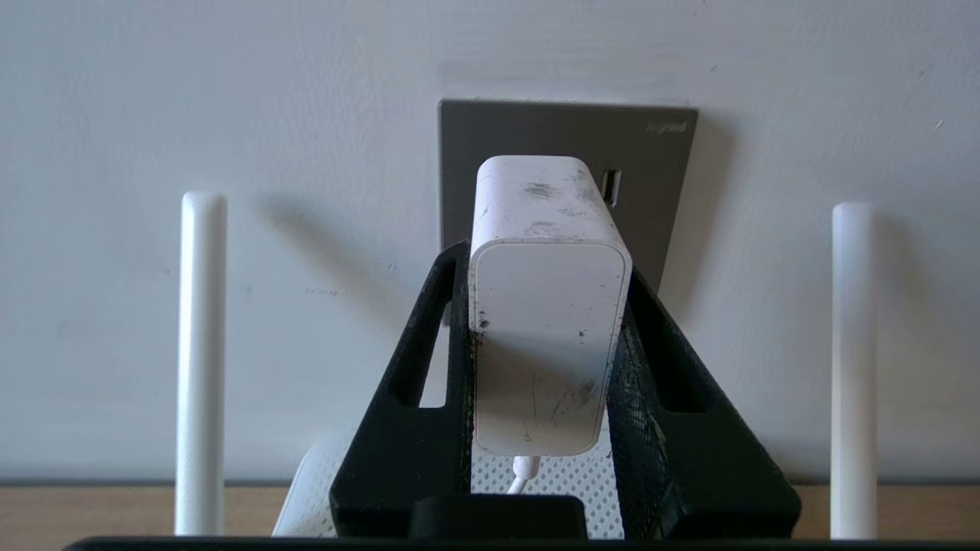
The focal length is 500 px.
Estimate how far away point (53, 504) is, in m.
0.254
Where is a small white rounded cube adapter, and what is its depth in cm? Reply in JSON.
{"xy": [549, 255], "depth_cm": 9.2}
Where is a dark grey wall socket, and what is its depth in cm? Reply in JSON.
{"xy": [628, 140], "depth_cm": 17.0}
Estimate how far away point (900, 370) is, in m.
0.230
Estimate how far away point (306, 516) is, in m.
0.216
